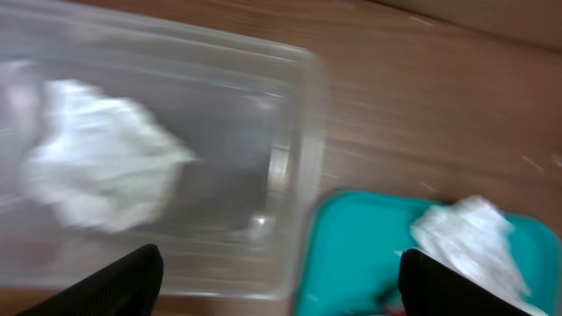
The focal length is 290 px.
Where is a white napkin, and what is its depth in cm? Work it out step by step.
Position in the image: (102, 168)
Edges: (42, 143), (172, 188)
Apparent size = sqrt((172 - 42)**2 + (188 - 143)**2) = 138 px
Physical size ~ 13.2 cm
Depth = focal length * physical size / apparent size = 290 * 13.2 / 138 = 27.7 cm
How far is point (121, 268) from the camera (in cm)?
7.4
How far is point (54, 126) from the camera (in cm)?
27.5
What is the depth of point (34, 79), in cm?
27.8
